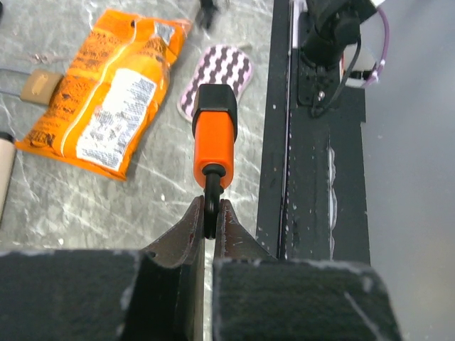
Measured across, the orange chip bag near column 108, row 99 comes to 15 cm.
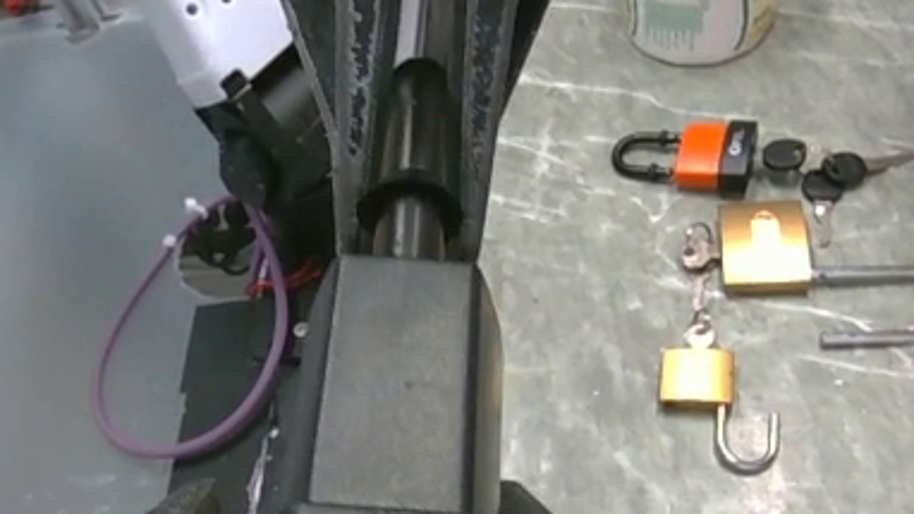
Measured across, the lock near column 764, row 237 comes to 5 cm.
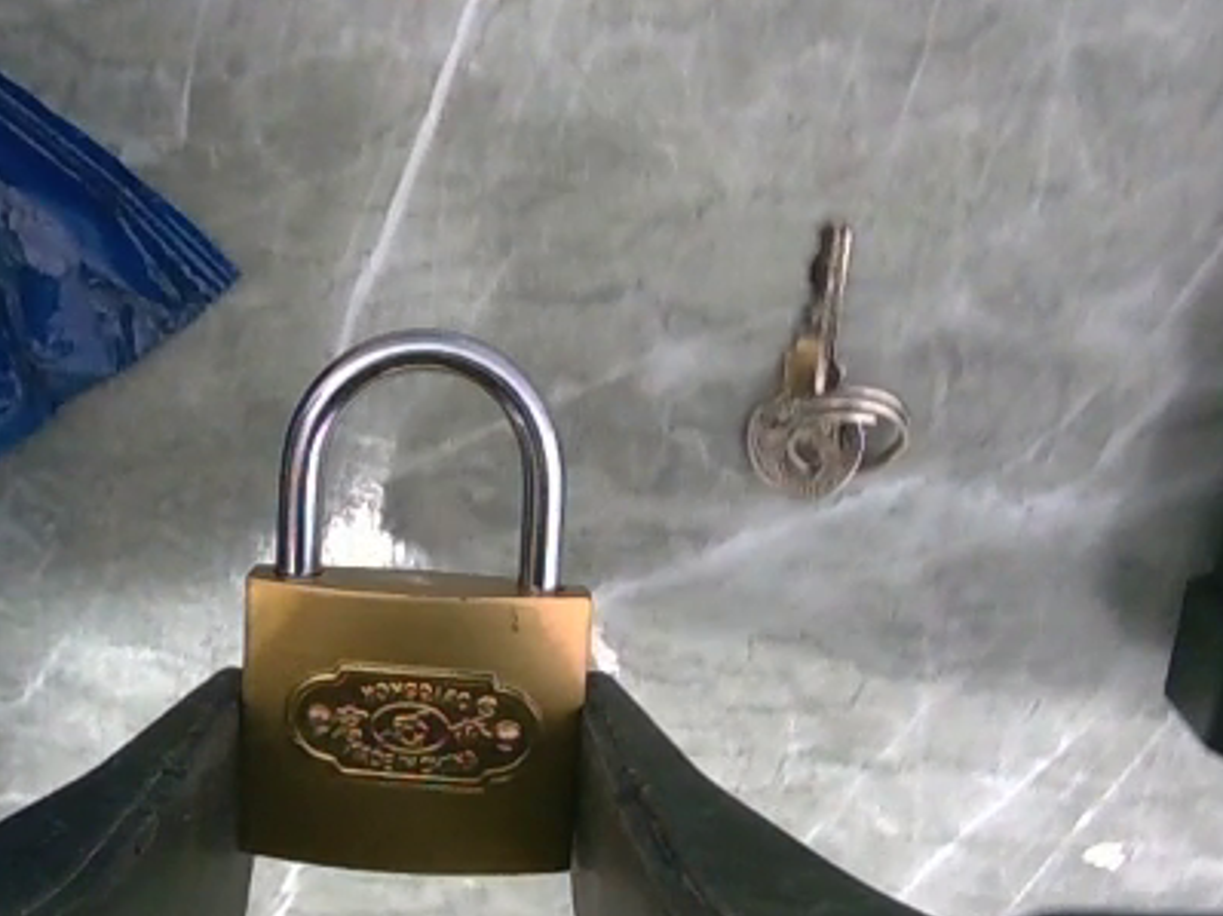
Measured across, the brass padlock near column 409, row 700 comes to 4 cm.
